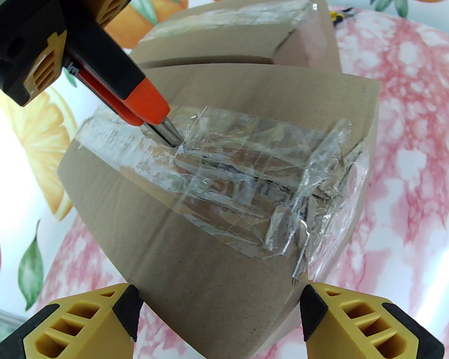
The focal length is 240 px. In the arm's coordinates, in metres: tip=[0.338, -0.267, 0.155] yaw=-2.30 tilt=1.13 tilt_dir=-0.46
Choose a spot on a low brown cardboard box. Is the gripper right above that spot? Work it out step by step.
Low brown cardboard box: pixel (210, 252)
Where the gripper would land: (206, 289)
Offset right in the picture ~ 0.010 m
Offset up in the picture ~ 0.011 m
Picture right, in the arm's axes = (cos(yaw), sin(yaw)) = (cos(-2.30), sin(-2.30)) = (-0.666, -0.746)
Picture up, in the arm's axes = (-sin(yaw), cos(yaw)) = (0.746, -0.666)
Move = offset right * picture right + offset up * picture up = 0.010 * (-0.666, -0.746) + 0.011 * (0.746, -0.666) = (0.002, -0.015) m
Target = tip + move = (0.338, -0.267) + (0.002, -0.015) = (0.340, -0.282) m
Length of the move = sqrt(0.002**2 + (-0.015)**2) = 0.015 m
Lined up (within 0.02 m)? 0.015 < 0.02, so yes
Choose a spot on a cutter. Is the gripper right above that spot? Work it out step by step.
Cutter: pixel (140, 101)
Where the gripper would land: (206, 289)
Offset right in the picture ~ 0.002 m
Offset up in the picture ~ 0.059 m
Picture right, in the arm's axes = (cos(yaw), sin(yaw)) = (cos(-2.30), sin(-2.30)) = (-0.666, -0.746)
Picture up, in the arm's axes = (-sin(yaw), cos(yaw)) = (0.746, -0.666)
Move = offset right * picture right + offset up * picture up = 0.002 * (-0.666, -0.746) + 0.059 * (0.746, -0.666) = (0.043, -0.041) m
Target = tip + move = (0.338, -0.267) + (0.043, -0.041) = (0.381, -0.308) m
Length of the move = sqrt(0.043**2 + (-0.041)**2) = 0.059 m
Lined up (within 0.02 m)? 0.059 >= 0.02, so no
